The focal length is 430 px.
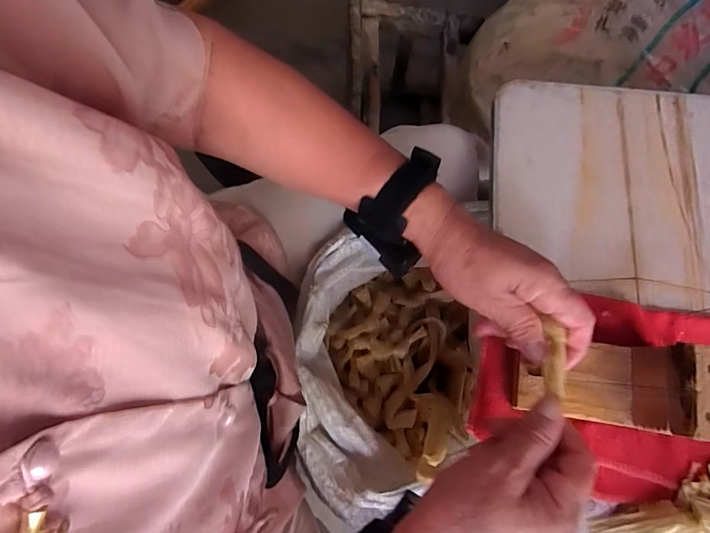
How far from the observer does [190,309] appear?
202 mm

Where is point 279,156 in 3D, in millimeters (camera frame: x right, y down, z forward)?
(-52, -75, 299)

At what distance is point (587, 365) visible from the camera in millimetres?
327

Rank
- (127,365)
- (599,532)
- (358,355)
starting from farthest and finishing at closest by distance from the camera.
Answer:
1. (358,355)
2. (599,532)
3. (127,365)

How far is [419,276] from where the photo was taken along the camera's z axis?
55.7cm

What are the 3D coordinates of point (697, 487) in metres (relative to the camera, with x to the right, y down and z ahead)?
(0.254, 0.164, 0.307)

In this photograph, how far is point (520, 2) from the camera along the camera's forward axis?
65.2 cm

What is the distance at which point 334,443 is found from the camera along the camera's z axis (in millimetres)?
456

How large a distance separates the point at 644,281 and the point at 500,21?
481 mm

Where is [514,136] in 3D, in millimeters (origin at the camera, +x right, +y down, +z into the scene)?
(148, -120, 401)

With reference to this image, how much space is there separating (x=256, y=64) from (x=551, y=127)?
27.2cm

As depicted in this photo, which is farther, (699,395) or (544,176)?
(544,176)

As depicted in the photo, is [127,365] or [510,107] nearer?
[127,365]

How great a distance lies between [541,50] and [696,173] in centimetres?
31.0

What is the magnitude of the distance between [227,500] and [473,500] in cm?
13.2

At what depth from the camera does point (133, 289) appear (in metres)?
0.181

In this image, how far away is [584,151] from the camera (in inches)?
15.64

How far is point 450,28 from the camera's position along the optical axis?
0.719m

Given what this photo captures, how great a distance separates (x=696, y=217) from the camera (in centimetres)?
38.0

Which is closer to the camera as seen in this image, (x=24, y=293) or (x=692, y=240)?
(x=24, y=293)

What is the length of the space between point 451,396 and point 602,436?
20.4cm

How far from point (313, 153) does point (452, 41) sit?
563 mm

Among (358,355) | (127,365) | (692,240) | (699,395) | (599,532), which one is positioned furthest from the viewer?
(358,355)
